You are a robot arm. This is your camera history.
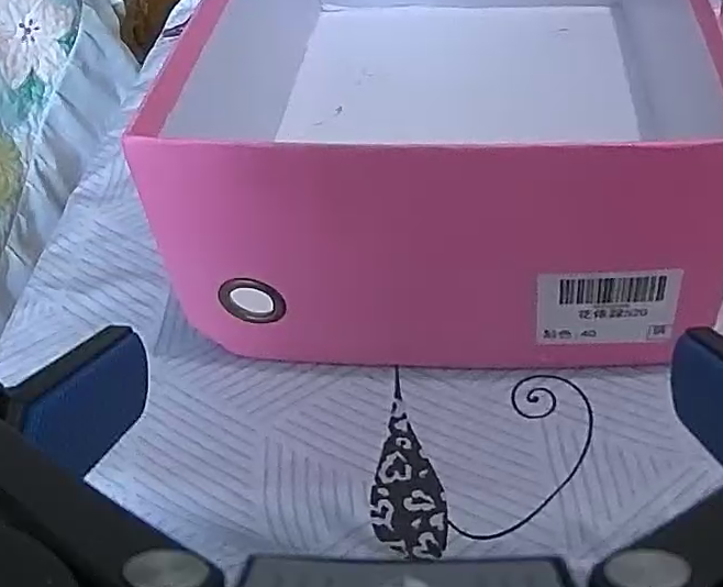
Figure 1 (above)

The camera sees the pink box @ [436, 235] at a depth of 26 centimeters.
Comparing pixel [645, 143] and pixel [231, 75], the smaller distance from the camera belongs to pixel [645, 143].
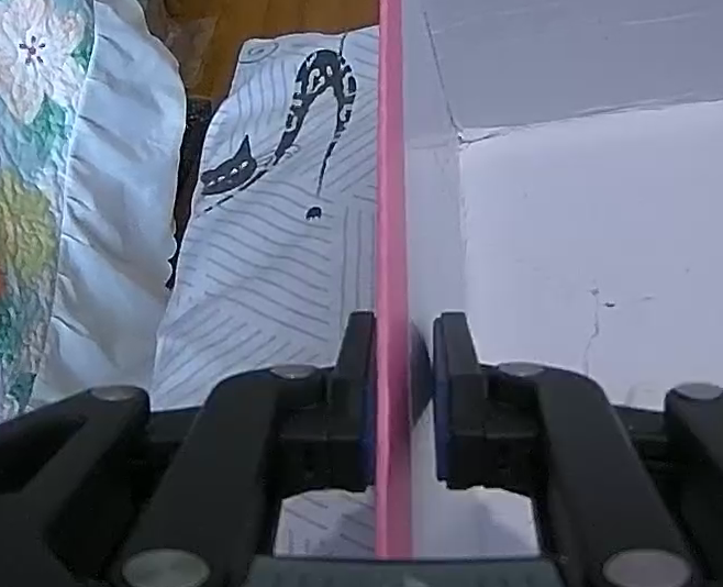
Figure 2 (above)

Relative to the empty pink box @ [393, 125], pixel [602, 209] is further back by 10 centimeters.
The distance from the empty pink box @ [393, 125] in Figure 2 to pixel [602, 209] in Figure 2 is 12 centimeters.
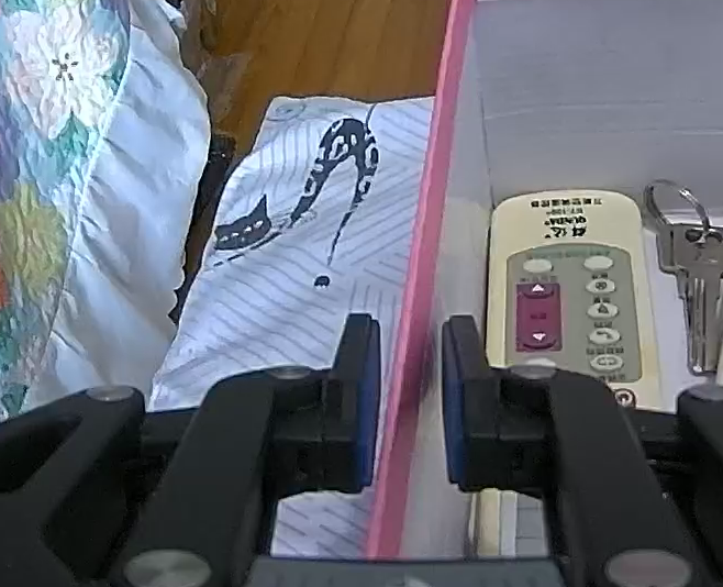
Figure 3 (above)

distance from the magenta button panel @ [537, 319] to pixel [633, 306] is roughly 3 centimeters
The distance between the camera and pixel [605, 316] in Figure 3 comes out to 24 centimeters.
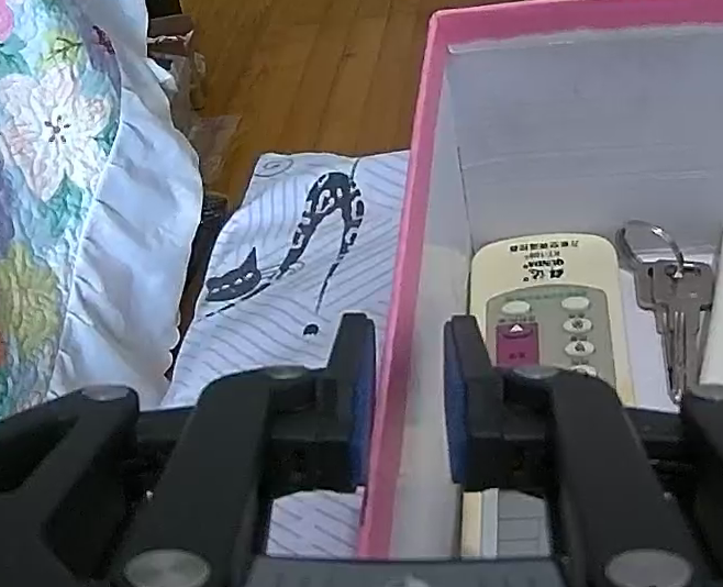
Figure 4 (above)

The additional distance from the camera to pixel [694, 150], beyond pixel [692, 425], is 16 centimeters.
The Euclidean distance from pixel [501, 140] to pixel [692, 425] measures 18 centimeters.
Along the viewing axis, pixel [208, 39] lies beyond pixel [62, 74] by 78 centimeters.
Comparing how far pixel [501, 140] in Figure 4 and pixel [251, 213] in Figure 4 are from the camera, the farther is pixel [251, 213] in Figure 4.
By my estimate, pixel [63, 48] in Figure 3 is 89 centimeters from the camera.
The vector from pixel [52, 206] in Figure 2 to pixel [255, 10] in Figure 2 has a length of 65 centimeters.
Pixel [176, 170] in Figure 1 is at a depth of 26 centimeters.
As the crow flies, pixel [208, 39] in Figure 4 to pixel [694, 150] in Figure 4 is 159 centimeters.
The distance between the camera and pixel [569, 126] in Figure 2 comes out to 28 centimeters.
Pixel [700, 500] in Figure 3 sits 8 centimeters from the camera.
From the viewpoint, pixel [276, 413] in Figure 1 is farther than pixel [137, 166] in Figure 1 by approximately 5 centimeters.
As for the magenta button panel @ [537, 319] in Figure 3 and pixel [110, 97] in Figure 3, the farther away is pixel [110, 97] in Figure 3.
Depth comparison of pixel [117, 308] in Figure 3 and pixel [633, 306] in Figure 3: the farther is pixel [117, 308] in Figure 3.
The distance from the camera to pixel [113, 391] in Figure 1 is 13 centimeters.
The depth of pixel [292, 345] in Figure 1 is 32 centimeters.
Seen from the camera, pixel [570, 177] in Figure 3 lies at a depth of 27 centimeters.
